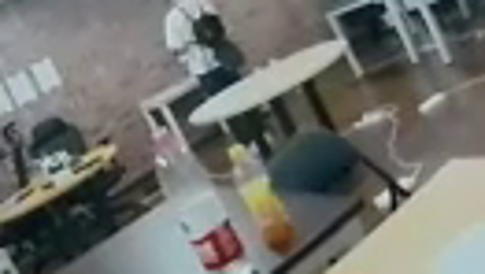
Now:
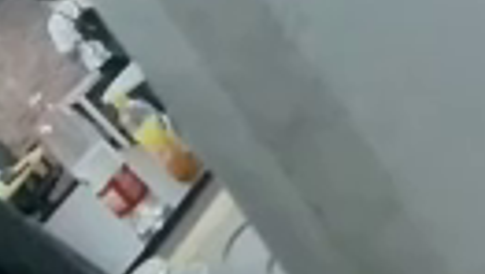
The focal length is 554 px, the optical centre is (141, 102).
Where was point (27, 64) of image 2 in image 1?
[121, 57]
